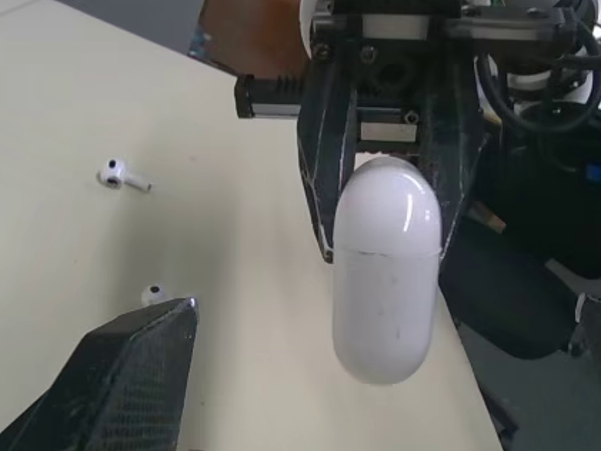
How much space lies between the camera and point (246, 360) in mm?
272

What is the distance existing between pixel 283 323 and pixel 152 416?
9.20 inches

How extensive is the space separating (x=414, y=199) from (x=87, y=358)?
0.062 metres

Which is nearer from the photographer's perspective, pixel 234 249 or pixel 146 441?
pixel 146 441

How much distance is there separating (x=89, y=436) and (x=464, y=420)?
11.04 inches

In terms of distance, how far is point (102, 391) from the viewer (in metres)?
0.066

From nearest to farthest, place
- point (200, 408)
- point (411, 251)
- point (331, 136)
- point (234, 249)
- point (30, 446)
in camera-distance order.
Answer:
1. point (30, 446)
2. point (411, 251)
3. point (331, 136)
4. point (200, 408)
5. point (234, 249)

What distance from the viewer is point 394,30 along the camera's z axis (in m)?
0.163

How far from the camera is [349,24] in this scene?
0.536 feet

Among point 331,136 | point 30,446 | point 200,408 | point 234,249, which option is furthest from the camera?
point 234,249

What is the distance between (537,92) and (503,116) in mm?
91

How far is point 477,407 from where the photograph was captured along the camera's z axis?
0.317 m

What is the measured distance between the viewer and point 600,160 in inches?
13.22

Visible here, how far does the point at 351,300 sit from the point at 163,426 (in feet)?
0.130

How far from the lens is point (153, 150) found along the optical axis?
0.410m

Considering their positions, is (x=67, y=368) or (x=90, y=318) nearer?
(x=67, y=368)

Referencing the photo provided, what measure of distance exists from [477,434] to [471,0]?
22.4cm

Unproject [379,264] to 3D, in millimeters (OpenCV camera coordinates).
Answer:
(14, 7, 100)

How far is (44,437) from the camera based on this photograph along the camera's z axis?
0.061 metres

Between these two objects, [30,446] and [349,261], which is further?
[349,261]

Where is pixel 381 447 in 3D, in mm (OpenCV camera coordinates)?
(39, 106, 259)

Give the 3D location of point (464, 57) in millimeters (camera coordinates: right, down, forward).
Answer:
(46, -47, 159)

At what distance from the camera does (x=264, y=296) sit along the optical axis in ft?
1.060
